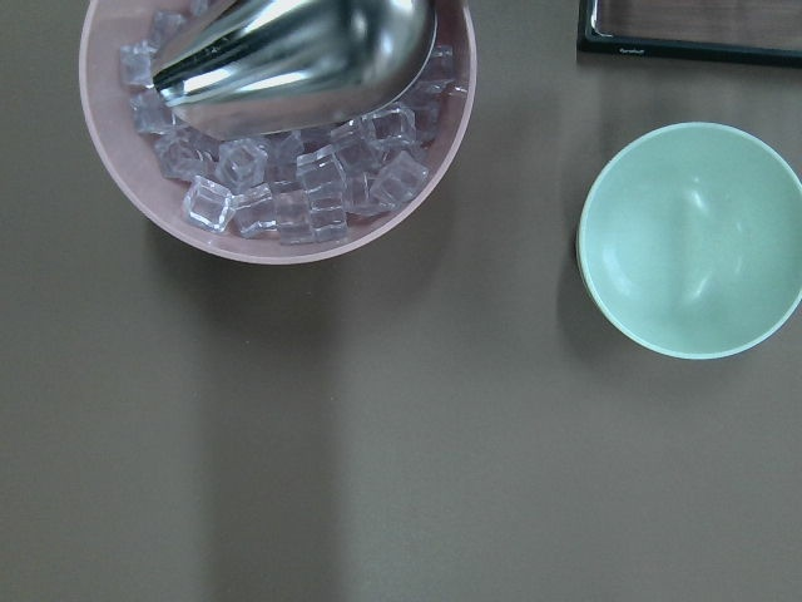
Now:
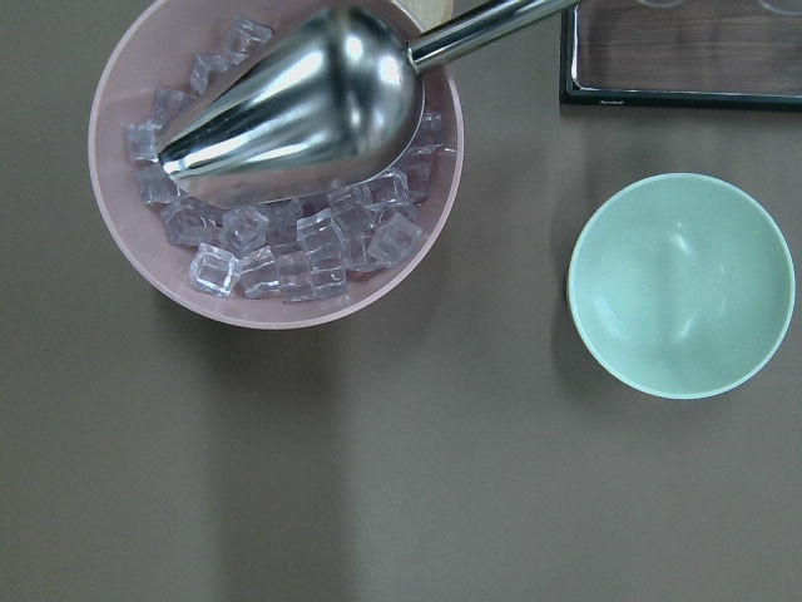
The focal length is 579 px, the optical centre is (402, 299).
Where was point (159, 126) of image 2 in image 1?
[155, 49]
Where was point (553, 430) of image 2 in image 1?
[555, 391]
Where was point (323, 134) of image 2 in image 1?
[327, 61]
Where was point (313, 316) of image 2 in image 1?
[311, 253]
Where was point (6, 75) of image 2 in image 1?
out of view
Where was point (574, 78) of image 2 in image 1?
[593, 24]
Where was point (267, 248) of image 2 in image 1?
[265, 186]
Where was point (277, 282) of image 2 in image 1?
[274, 222]
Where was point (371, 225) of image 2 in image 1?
[375, 164]
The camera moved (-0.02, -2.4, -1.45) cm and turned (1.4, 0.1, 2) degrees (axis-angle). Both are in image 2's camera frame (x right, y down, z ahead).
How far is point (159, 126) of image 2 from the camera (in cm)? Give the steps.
Match in image 1: (155, 49)
Lens distortion: small
Corrected for the turn = (155, 49) rotated by (-1.4, -0.1, -2) degrees = (148, 74)
Shift in y = 74 - 126 = -52 px
Pixels from centre = 74 - 299 = -225 px
Depth = (focal length × move down - pixels from centre × move ahead) / shift = (579 × (-2.4) - (-225) × (-1.45)) / (-52) = (-1389.6 - 326.25) / (-52) = -1715.85 / (-52) = 33.0 cm
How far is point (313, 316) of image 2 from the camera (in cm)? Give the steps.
Match in image 1: (311, 253)
Lens distortion: small
Corrected for the turn = (311, 253) rotated by (-1.4, -0.1, -2) degrees = (309, 270)
Shift in y = 270 - 316 = -46 px
Pixels from centre = 270 - 299 = -29 px
Depth = (focal length × move down - pixels from centre × move ahead) / shift = (579 × (-2.4) - (-29) × (-1.45)) / (-46) = (-1389.6 - 42.05) / (-46) = -1431.65 / (-46) = 31.1 cm
